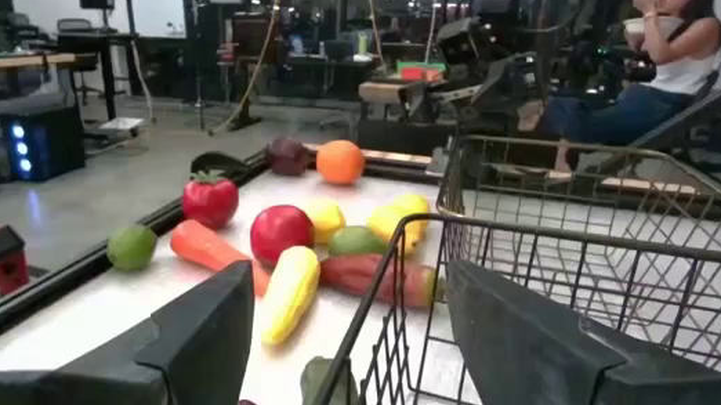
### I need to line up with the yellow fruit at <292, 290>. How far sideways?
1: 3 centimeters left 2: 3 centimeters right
1

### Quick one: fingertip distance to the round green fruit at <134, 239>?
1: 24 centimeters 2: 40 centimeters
2

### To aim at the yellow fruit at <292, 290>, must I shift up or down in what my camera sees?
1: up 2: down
2

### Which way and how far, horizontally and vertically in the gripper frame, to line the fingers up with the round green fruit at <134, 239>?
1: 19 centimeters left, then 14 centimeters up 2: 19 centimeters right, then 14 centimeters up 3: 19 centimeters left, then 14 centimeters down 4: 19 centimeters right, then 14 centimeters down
3

